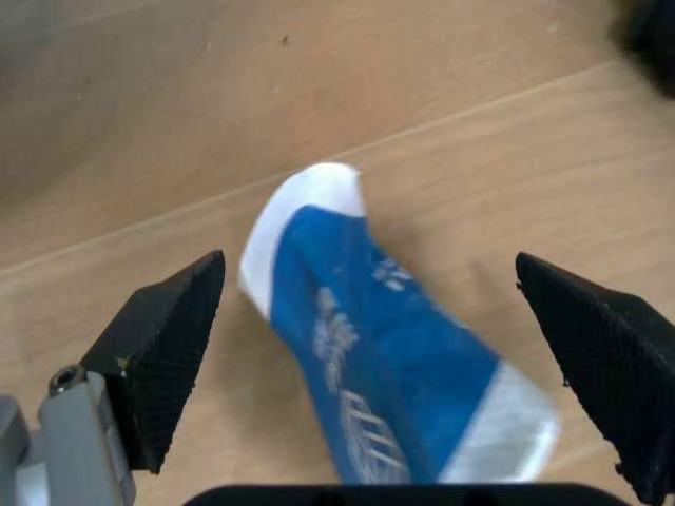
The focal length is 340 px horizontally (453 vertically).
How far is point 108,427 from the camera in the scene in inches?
2.54

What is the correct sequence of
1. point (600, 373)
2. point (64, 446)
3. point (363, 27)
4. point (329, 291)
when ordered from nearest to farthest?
point (64, 446), point (600, 373), point (329, 291), point (363, 27)

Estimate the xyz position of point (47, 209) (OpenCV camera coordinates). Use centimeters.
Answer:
(-17.5, -2.0, 20.6)

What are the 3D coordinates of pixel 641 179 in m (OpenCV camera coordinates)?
(0.182, -0.033, 0.198)

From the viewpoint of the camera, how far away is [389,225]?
19.4cm

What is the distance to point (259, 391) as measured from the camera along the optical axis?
168 millimetres

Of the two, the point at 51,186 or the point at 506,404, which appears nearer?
the point at 506,404

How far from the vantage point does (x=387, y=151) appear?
0.211m

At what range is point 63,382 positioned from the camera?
0.217 ft

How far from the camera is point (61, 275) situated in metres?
0.191

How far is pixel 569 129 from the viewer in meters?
0.211

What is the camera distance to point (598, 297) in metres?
0.087

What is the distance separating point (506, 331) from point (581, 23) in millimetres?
189

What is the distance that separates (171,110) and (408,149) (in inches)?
6.21

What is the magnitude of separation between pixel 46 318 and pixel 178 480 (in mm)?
103

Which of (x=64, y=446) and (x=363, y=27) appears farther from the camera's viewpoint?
(x=363, y=27)

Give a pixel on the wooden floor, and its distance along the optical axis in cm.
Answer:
(158,127), 22.2 cm

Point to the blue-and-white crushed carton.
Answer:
(380, 357)

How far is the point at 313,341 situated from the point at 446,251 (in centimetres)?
9.5
